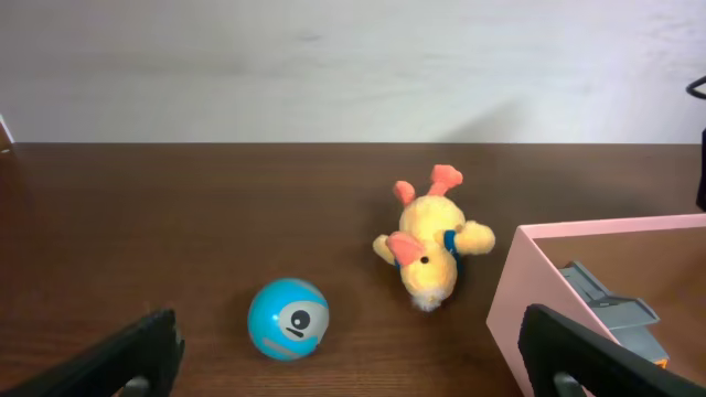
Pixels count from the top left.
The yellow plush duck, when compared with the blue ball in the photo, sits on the right.
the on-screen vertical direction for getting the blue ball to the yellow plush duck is up
